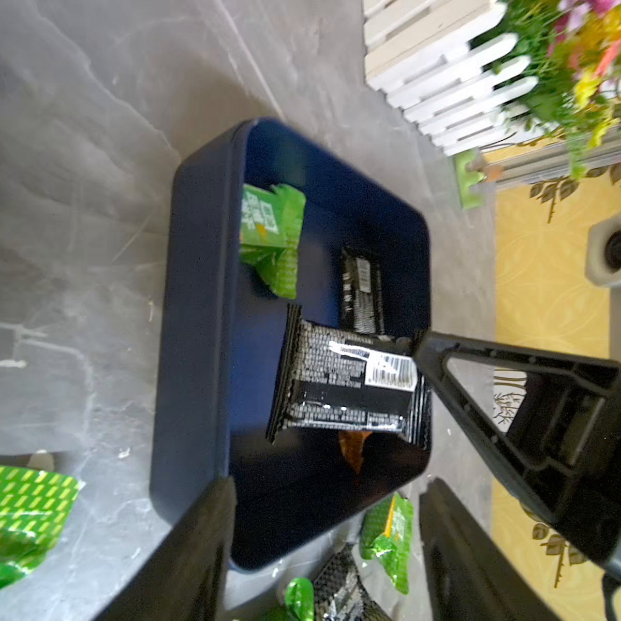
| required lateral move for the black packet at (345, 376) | right |
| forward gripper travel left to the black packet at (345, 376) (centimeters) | 8.0 |
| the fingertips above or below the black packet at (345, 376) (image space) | below |
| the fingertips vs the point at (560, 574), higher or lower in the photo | higher |
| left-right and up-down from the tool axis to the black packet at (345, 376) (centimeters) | right 1.3, then down 2.4 |
